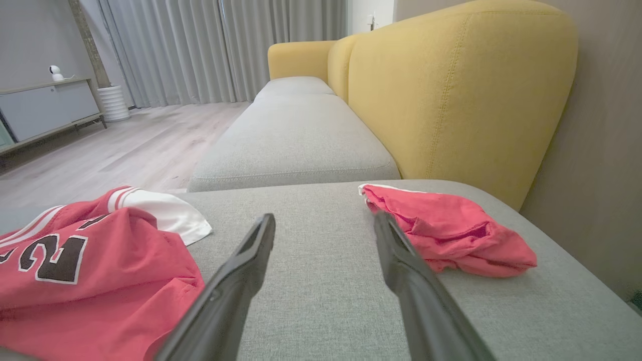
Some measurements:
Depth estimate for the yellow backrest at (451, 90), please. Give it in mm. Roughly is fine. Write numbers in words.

four hundred eighty-eight millimetres

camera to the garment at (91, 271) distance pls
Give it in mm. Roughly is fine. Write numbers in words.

two hundred eleven millimetres

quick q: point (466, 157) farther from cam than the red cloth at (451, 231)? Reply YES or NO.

YES

